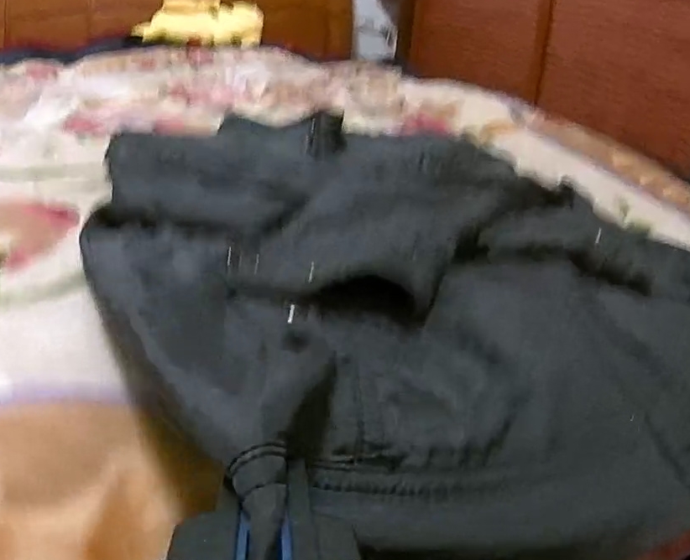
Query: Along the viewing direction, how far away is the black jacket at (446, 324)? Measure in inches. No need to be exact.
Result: 10 inches
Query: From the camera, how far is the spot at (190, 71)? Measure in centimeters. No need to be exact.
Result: 129 centimeters
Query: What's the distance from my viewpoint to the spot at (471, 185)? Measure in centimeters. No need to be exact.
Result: 46 centimeters
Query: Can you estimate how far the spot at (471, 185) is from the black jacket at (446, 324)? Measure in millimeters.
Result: 234 millimeters
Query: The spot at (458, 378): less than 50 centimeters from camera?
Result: Yes
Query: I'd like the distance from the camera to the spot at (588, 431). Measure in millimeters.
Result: 199 millimeters
